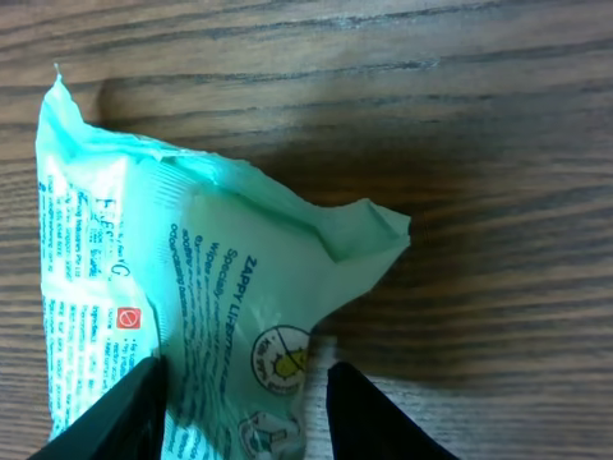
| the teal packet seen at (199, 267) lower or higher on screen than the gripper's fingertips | higher |
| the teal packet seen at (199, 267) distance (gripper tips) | 4 centimetres |
